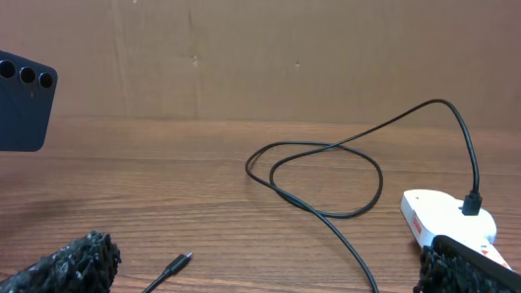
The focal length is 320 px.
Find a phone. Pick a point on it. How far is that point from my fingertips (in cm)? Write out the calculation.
Where the fingertips would meet: at (273, 250), depth ~ 9.5 cm
Phone: at (8, 83), depth ~ 24.2 cm
Ahead = object depth - fingertip depth = 24.2 - 9.5 = 14.7 cm
Right of the fingertips ~ -20.3 cm
Down from the fingertips ~ -7.3 cm
Straight-line distance = sqrt(ahead**2 + right**2 + down**2) = sqrt(14.7**2 + (-20.3)**2 + (-7.3)**2) = 26.1 cm
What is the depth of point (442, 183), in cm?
44.7
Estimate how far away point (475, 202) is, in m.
0.296
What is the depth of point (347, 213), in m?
0.384
